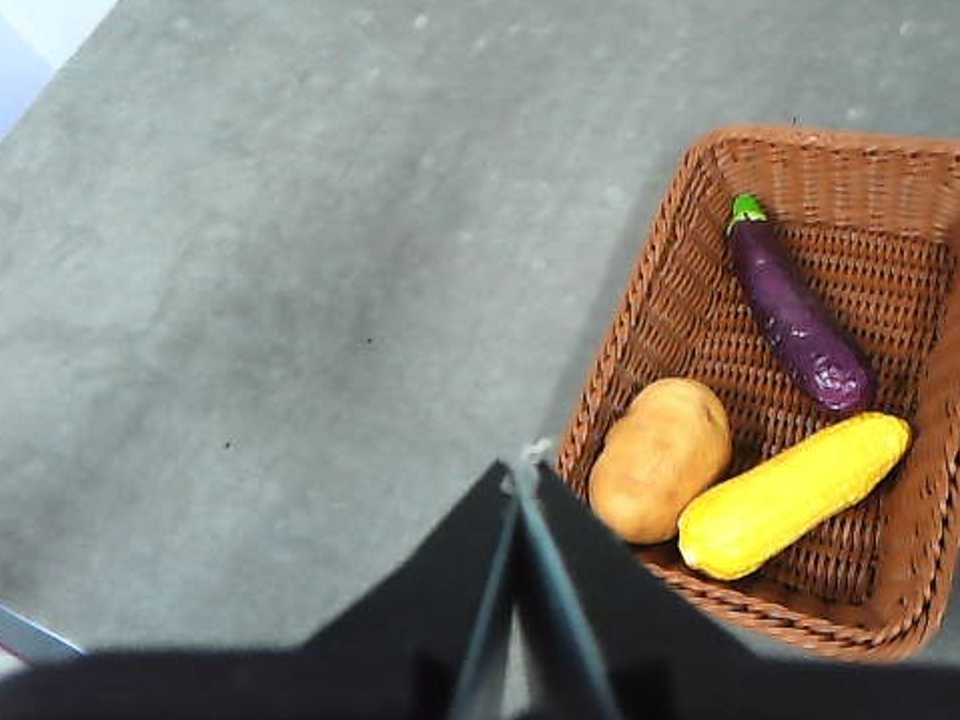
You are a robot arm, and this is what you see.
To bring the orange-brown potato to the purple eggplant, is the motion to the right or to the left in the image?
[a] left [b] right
[b]
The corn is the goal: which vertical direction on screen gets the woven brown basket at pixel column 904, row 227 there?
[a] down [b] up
[a]
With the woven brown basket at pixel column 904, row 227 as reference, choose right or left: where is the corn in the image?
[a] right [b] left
[b]
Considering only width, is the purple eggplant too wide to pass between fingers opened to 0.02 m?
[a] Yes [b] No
[a]
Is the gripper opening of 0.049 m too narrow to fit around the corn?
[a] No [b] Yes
[a]
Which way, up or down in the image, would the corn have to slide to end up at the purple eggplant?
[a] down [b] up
[b]
